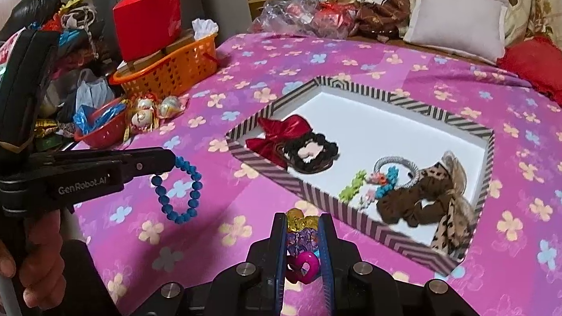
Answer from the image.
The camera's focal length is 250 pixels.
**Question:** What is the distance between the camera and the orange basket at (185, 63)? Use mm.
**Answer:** about 570 millimeters

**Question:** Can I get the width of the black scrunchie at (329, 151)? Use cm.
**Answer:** about 7 centimeters

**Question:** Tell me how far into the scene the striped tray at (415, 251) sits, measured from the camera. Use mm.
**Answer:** about 190 millimeters

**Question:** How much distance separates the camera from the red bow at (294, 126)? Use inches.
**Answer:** about 14 inches

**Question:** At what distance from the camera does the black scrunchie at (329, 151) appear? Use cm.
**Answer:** about 31 centimeters

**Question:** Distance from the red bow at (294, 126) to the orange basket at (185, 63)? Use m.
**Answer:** about 0.42 meters

